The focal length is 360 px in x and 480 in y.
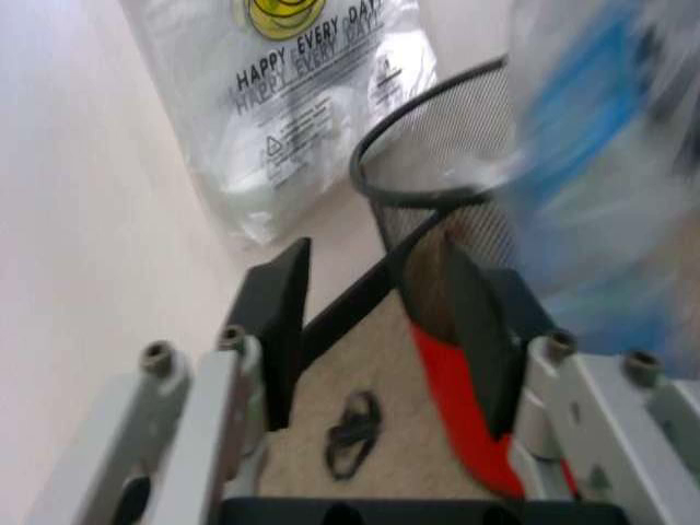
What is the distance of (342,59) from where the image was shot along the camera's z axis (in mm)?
462

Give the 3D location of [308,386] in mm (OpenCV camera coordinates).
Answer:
(-62, 141, 547)

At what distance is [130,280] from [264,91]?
23.5 cm

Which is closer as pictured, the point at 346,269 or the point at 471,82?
the point at 471,82

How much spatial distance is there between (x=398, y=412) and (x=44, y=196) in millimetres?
447

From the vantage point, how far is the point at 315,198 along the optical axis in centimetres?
45.7

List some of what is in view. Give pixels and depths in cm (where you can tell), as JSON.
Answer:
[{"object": "bin", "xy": [438, 141], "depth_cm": 38.9}, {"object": "blurred bag", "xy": [592, 165]}]

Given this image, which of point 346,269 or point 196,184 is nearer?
point 196,184

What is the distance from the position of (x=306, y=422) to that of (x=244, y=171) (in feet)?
0.90

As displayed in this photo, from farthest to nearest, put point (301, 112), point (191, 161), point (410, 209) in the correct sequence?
point (301, 112), point (191, 161), point (410, 209)

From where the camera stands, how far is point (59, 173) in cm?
37.0

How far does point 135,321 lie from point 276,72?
0.942 feet

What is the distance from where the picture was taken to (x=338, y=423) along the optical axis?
485mm

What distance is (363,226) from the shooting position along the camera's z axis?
57.6cm

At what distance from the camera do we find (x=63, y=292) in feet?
1.29

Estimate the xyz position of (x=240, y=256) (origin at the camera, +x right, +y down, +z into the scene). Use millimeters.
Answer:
(-149, -9, 484)

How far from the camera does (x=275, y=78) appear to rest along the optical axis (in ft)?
1.37

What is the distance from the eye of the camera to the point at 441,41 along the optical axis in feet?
1.91
